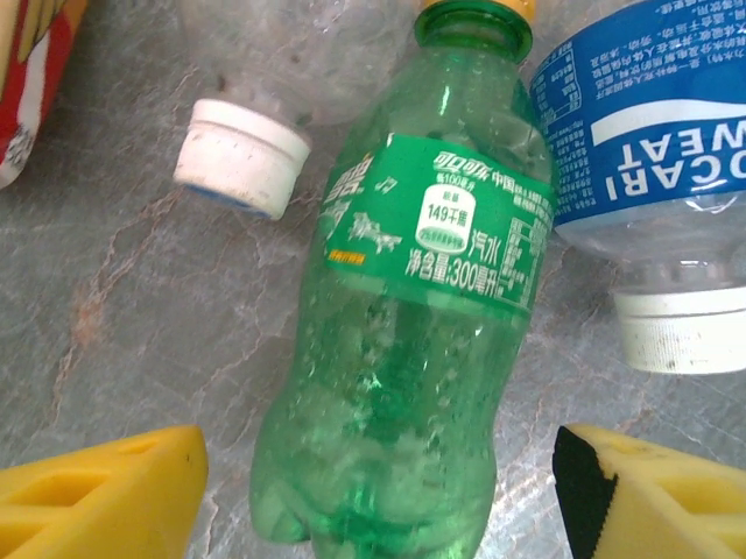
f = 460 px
**Please work out how wide the white cap at (x=243, y=155) is.
a. 4.7 cm b. 2.8 cm**
b

**Depth reading at the white cap at (x=243, y=155)?
a. 11.0 cm b. 2.5 cm c. 23.1 cm d. 5.2 cm**
a

**Where along the depth axis is the green plastic bottle at (x=408, y=351), counting from the camera?
a. 9.8 cm b. 2.7 cm c. 5.2 cm**
a

**Measure how far the green plastic bottle at (x=408, y=351) and the white cap at (x=243, y=155) are from each other.
a. 2.9 cm b. 1.4 cm c. 6.1 cm d. 0.7 cm**
c

